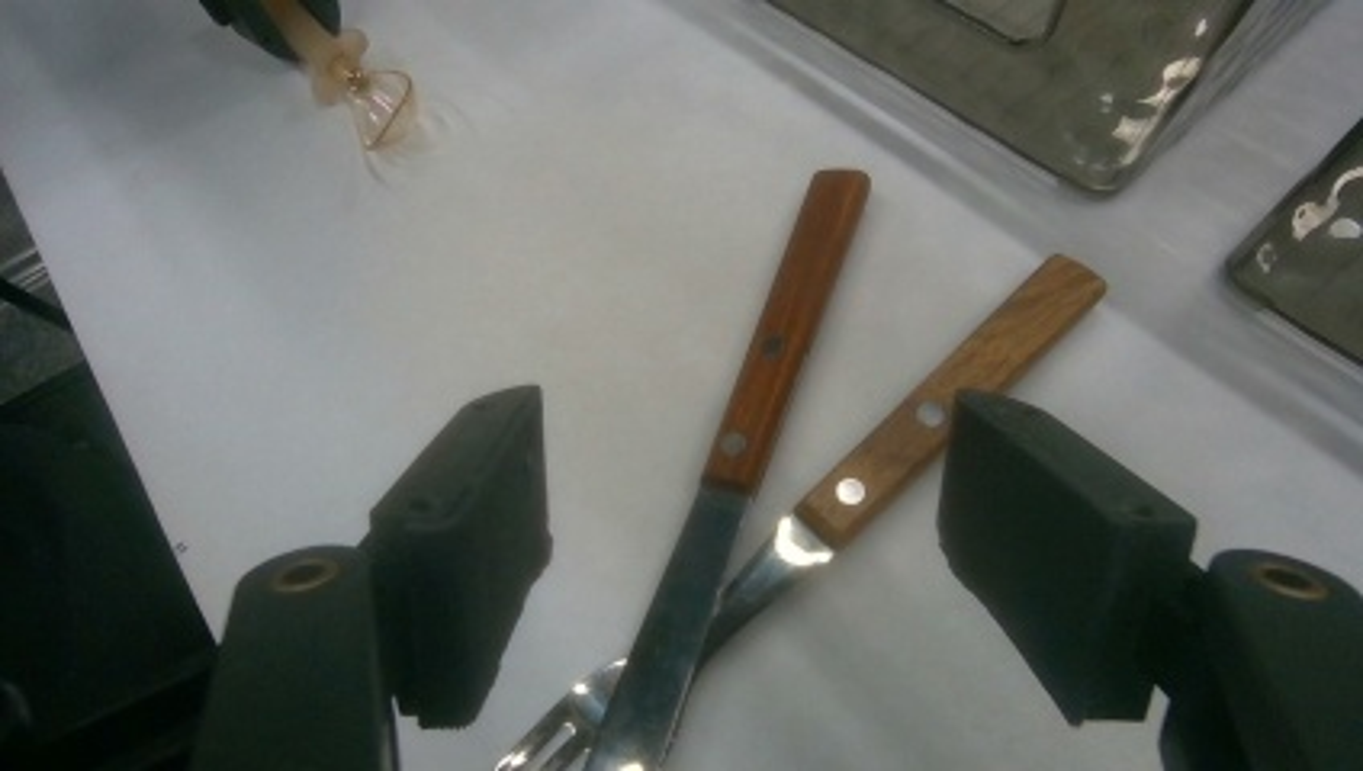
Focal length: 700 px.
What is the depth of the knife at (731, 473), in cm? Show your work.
True span ≈ 1.2 cm
Edges: (709, 465), (760, 484)
Span in pixels = √((760 − 709)² + (484 − 465)²) = 54 px
Depth = focal length × true span / span in pixels = 700 × 1.2 / 54 = 15.6 cm
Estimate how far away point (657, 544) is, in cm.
16.1
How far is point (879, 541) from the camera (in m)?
0.158
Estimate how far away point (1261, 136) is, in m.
0.200
